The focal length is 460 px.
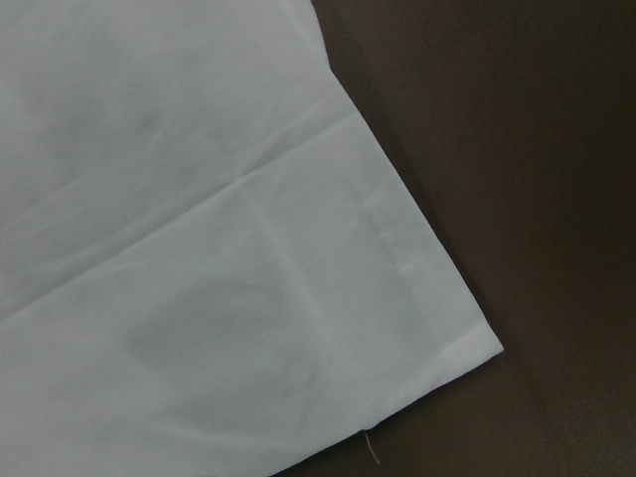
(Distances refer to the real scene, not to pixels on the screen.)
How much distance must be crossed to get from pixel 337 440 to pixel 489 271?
0.102m

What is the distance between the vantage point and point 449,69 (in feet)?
0.674

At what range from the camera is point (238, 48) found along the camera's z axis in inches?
8.34

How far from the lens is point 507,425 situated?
20.3 cm

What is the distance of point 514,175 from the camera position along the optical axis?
0.666ft

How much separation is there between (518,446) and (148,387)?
16.9 centimetres

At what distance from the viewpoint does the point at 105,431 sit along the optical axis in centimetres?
21.6

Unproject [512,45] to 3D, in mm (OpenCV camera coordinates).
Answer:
(85, -85, 203)

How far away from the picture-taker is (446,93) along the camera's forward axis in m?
0.206

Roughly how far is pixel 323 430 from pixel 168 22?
201mm

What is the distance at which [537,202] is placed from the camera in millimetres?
202

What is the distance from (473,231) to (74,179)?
0.188m

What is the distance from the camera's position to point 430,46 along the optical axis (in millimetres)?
206

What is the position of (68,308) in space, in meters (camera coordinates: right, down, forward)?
(-0.120, 0.034, 0.219)

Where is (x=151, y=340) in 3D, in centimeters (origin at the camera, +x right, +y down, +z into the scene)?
(-7.8, 4.8, 21.5)

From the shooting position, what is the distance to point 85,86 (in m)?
0.219

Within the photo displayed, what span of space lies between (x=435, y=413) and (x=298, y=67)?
168mm

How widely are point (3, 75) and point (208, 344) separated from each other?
0.541 feet
